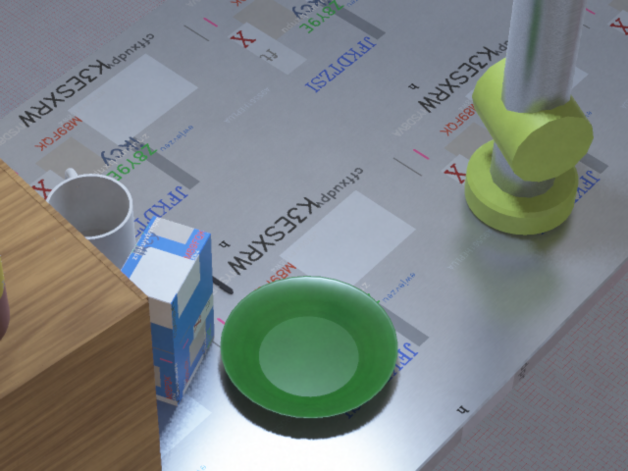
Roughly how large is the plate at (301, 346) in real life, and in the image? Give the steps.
Actual size ≈ 17.6 cm
Endpoints: (220, 346), (397, 346)
Apparent size = 397 - 220 = 177 px
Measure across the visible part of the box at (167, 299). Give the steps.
Actual size ≈ 18.8 cm
Endpoints: (165, 219), (171, 404)
Apparent size = sqrt((171 - 165)^2 + (404 - 219)^2) = 185 px
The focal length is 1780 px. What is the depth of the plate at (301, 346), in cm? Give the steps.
Distance = focal length * actual size / apparent size = 1780 * 17.6 / 177 = 177.0 cm
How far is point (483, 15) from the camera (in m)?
2.119
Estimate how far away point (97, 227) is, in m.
1.881
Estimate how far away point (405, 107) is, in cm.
201.6
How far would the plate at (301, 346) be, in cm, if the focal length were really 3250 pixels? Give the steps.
Distance = focal length * actual size / apparent size = 3250 * 17.6 / 177 = 323.2 cm
